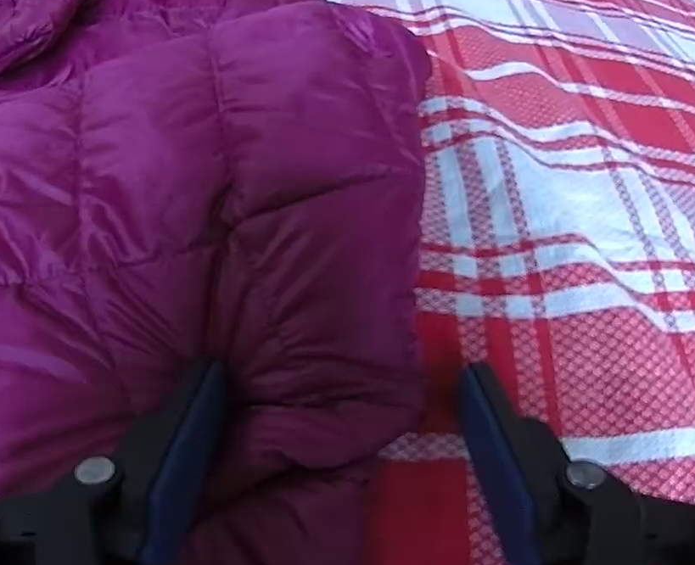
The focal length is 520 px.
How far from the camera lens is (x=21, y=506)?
0.07 m

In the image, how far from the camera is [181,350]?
0.367 ft

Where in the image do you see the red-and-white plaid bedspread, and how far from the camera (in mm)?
(646,138), 184 mm

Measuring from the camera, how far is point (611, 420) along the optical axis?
110mm

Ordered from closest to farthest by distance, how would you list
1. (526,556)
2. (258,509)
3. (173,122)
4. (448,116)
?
(526,556) → (258,509) → (173,122) → (448,116)

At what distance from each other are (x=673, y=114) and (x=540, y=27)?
8.9 cm

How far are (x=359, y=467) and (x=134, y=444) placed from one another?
0.05 meters

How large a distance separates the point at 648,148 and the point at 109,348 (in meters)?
0.20

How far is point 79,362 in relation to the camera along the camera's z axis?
10.5 cm

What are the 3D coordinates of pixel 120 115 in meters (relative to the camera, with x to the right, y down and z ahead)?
(-0.070, -0.051, 0.144)

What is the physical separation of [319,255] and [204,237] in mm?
29

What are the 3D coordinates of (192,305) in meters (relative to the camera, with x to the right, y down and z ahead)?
(-0.035, 0.006, 0.115)

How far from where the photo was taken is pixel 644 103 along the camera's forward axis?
0.20 metres

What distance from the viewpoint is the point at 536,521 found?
2.74 inches

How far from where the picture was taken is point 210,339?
0.374 ft

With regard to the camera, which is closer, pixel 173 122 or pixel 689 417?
pixel 689 417

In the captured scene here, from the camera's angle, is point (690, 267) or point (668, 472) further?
point (690, 267)

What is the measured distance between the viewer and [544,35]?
23.8 cm
